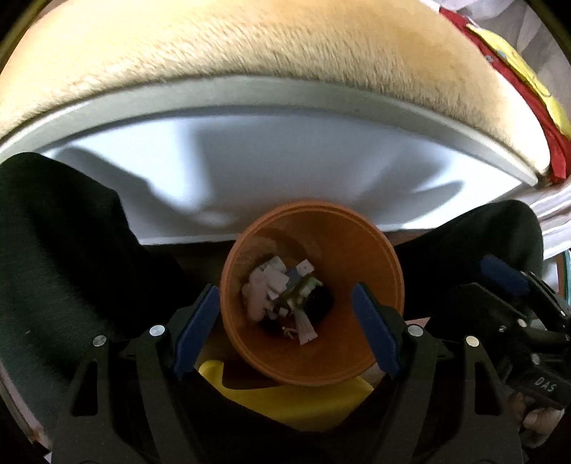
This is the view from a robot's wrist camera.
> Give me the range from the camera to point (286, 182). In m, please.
0.231
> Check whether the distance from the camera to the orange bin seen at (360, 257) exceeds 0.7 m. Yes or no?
No
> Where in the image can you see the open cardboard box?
Not visible
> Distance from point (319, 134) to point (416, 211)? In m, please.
0.321
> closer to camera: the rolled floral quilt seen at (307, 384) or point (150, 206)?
Not in this picture
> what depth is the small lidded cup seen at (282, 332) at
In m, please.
Not in view
